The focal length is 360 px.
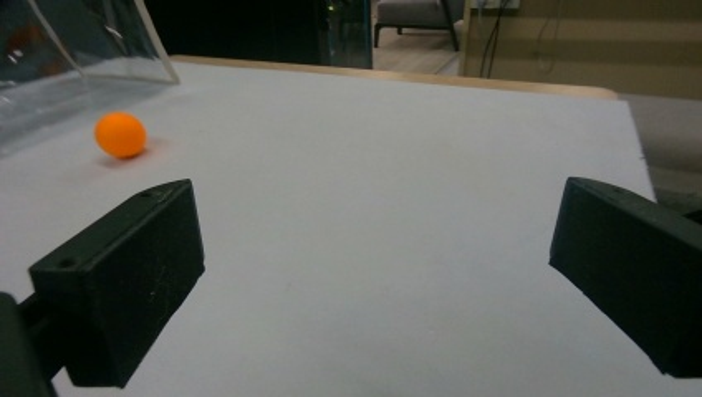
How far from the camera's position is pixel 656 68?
1286 mm

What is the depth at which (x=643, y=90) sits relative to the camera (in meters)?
1.331

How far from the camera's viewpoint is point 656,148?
1.256 meters

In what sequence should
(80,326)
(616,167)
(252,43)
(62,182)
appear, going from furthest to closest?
(252,43), (62,182), (616,167), (80,326)

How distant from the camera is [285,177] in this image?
28.0 cm

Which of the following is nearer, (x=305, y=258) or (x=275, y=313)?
(x=275, y=313)

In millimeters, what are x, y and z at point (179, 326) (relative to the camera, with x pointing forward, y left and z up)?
(173, 83, -62)

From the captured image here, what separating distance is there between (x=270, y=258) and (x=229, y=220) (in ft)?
0.166

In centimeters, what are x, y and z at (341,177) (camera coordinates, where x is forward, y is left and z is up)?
(27.5, 0.6, 1.5)

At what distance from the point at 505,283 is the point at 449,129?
0.183 meters

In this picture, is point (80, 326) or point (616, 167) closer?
point (80, 326)

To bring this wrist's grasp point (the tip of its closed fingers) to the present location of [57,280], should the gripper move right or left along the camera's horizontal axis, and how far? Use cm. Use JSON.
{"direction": "left", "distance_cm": 5.3}

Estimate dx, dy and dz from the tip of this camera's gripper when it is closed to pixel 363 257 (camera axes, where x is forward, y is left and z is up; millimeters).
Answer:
(92, 1, -27)

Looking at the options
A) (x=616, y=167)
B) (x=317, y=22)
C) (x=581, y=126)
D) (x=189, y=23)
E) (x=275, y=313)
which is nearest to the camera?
(x=275, y=313)

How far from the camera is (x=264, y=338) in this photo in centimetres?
16.6

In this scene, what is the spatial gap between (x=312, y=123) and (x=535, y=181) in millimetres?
210

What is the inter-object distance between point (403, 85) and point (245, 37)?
3.915 feet

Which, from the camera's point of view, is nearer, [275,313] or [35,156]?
[275,313]

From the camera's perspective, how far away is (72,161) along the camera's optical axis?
1.056 feet

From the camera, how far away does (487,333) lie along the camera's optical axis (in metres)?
0.160

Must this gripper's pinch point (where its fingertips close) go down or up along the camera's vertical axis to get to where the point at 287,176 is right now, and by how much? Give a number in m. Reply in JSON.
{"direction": "up", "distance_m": 0.024}

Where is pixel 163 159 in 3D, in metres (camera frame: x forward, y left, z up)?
(0.314, 0.164, 0.034)

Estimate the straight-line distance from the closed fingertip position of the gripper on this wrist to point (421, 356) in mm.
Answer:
77

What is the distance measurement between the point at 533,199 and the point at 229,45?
1391 mm

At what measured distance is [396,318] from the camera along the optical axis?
170 mm

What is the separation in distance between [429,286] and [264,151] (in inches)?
7.79

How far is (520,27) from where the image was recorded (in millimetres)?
1336
